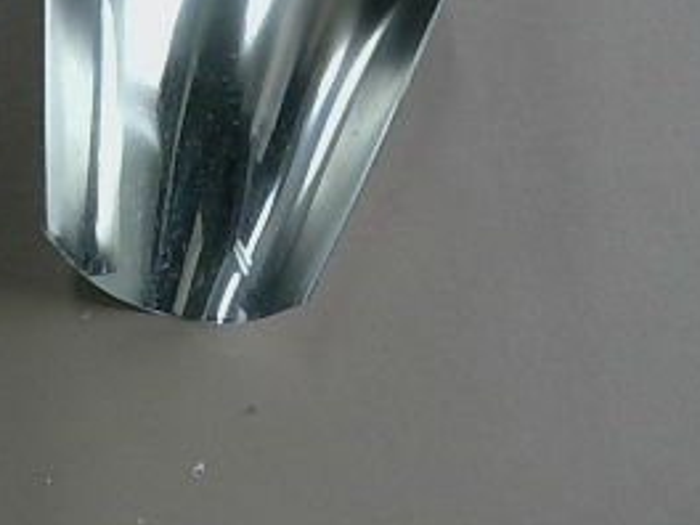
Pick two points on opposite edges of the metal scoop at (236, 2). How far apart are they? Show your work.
True size ≈ 9.6 cm
Edge pixels: (43, 2), (438, 2)
Apparent size = 438 - 43 = 395 px
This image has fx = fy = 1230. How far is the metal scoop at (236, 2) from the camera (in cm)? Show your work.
Depth = focal length · true size / apparent size = 1230 · 9.6 / 395 = 29.9 cm
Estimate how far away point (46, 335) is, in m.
0.33
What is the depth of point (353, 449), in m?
0.33
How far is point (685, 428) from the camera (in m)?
0.33
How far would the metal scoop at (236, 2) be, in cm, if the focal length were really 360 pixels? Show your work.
Depth = focal length · true size / apparent size = 360 · 9.6 / 395 = 8.7 cm
